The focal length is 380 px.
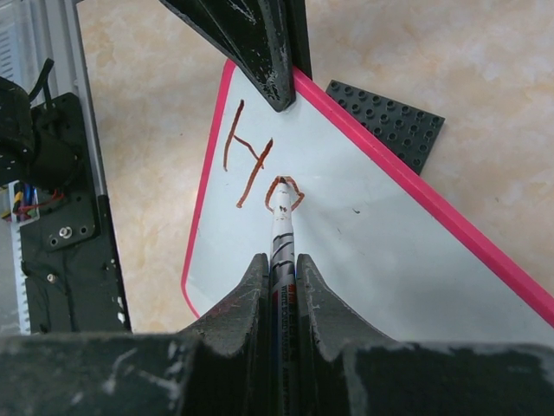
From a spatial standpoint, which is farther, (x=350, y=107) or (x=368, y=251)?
(x=350, y=107)

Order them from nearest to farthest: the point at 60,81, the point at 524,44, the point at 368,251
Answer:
the point at 368,251 < the point at 524,44 < the point at 60,81

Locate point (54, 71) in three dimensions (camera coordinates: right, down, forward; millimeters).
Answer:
(-300, -184, 519)

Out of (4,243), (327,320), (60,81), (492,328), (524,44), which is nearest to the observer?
(327,320)

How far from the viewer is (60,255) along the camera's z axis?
0.45 metres

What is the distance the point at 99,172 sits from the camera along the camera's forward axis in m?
0.47

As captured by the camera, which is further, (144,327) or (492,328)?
(144,327)

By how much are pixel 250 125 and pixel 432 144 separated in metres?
0.24

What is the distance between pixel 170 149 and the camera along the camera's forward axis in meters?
0.45

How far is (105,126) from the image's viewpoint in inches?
18.96

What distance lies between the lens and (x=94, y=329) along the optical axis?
16.41 inches

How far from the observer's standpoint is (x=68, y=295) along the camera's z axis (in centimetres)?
43.2

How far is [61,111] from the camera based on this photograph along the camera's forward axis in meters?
0.49

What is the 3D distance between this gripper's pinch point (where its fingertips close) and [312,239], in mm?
44

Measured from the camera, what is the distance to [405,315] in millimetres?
159

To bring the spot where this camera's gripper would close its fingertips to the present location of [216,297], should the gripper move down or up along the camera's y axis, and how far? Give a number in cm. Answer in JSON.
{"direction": "down", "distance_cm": 5.2}

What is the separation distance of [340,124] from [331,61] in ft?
1.01

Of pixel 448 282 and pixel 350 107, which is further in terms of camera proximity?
pixel 350 107

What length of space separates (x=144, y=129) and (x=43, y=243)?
0.18 metres

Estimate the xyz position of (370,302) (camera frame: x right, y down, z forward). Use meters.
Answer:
(0.044, 0.044, 0.172)

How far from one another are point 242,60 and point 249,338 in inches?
4.98

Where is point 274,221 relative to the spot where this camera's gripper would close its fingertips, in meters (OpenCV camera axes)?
(-0.005, -0.016, 0.011)

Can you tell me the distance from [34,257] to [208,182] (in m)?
0.33

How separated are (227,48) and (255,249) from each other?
0.388ft

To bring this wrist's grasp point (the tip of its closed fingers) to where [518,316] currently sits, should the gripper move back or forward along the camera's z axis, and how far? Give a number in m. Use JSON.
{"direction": "back", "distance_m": 0.027}

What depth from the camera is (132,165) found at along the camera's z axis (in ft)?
1.50

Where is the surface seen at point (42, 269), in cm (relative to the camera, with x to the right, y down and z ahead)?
(-27.1, 7.2, 44.6)
